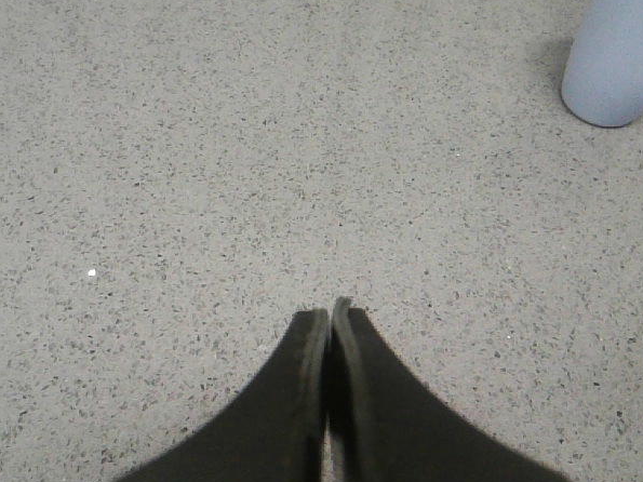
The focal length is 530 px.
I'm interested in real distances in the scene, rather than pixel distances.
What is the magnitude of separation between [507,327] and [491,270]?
33 millimetres

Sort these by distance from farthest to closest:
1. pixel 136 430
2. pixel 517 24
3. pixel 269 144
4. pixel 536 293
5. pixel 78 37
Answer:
1. pixel 517 24
2. pixel 78 37
3. pixel 269 144
4. pixel 536 293
5. pixel 136 430

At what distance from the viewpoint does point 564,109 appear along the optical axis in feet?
1.186

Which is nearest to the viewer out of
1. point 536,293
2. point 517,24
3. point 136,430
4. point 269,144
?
point 136,430

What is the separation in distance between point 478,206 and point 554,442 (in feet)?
0.432

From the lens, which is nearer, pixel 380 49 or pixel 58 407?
pixel 58 407

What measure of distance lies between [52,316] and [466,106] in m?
0.280

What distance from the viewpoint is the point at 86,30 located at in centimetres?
37.8

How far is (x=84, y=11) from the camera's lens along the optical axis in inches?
15.31

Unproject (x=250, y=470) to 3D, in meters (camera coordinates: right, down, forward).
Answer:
(-0.008, 0.026, 0.062)

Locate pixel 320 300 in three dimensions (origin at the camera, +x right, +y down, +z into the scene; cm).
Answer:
(-0.1, 3.1, 27.7)

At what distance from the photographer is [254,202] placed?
1.008ft

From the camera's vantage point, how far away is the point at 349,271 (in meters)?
0.287

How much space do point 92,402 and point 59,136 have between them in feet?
0.550

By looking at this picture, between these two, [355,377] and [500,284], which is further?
[500,284]

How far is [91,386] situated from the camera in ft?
0.816

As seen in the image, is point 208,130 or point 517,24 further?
point 517,24

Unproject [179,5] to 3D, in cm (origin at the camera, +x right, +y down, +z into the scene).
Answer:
(-10.7, -17.8, 39.9)

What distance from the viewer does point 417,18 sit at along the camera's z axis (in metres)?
0.407

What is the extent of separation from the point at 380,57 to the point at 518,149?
119mm

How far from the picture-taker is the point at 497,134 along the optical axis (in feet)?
1.135

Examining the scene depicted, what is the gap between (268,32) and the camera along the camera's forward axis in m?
0.388

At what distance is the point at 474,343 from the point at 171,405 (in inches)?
5.88
